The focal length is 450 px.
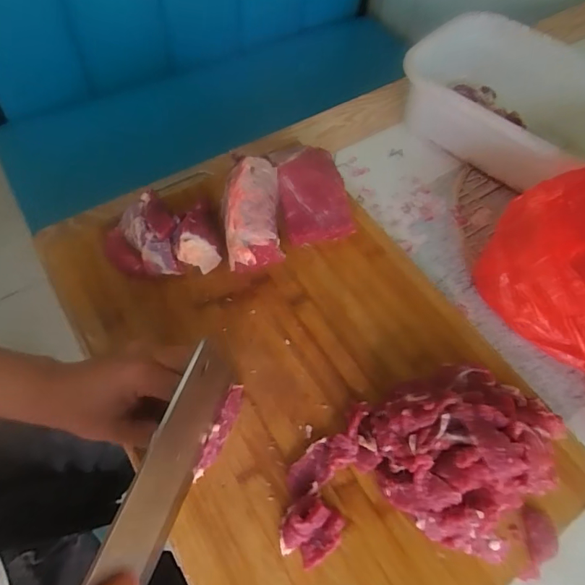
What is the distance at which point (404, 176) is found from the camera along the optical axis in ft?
2.08

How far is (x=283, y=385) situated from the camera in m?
0.43

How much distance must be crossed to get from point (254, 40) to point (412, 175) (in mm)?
1051

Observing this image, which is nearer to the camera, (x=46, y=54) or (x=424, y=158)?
(x=424, y=158)

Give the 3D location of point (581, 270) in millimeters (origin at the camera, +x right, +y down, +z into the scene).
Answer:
(275, -23, 439)

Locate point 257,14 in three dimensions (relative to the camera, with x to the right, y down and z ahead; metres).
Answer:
(-0.111, -0.868, 1.329)

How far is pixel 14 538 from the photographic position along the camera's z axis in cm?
41.0

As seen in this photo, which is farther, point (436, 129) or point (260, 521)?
point (436, 129)

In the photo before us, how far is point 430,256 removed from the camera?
1.925 feet

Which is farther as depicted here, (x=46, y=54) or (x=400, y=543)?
(x=46, y=54)

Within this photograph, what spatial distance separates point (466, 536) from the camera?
1.201 feet

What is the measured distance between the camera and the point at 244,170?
1.460 feet

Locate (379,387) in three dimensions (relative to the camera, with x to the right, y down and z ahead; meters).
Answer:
(0.082, 0.089, 0.437)

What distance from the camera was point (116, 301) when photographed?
45.9 cm

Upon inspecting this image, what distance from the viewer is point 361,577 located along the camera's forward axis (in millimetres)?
366

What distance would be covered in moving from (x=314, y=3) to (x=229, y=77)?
1.190 feet

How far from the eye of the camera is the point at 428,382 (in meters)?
0.43

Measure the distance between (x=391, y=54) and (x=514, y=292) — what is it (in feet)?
3.89

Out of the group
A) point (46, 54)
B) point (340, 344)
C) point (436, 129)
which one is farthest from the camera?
point (46, 54)

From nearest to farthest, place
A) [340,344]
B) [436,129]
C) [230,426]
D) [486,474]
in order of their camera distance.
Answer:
[486,474]
[230,426]
[340,344]
[436,129]

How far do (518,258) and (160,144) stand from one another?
1400 mm

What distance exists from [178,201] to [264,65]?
1147 millimetres

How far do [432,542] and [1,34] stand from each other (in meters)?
1.59
